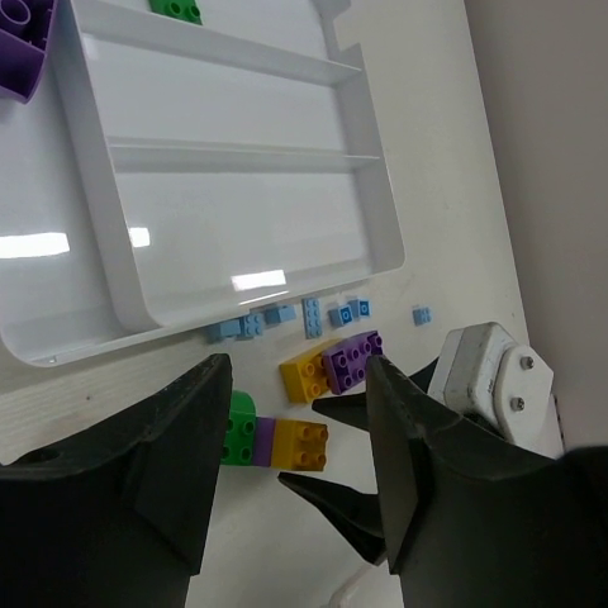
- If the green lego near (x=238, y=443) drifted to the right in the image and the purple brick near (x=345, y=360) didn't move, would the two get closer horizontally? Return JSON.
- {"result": "yes"}
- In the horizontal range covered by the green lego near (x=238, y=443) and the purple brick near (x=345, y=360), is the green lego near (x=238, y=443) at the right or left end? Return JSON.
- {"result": "left"}
